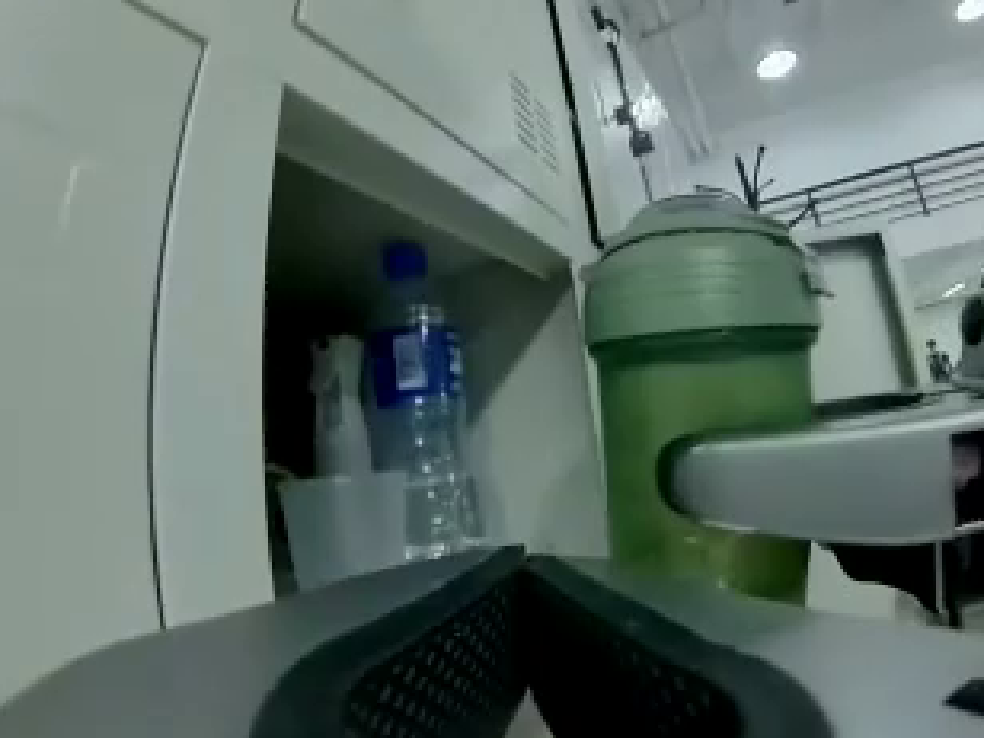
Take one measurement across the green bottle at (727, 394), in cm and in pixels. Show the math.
Physical size ≈ 7.0 cm
Opposite edges: (598, 388), (812, 399)
Apparent size = √((812 − 598)² + (399 − 388)²) = 214 px
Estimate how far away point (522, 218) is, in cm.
29.4
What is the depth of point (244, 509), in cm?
10.7
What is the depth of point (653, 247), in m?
0.152
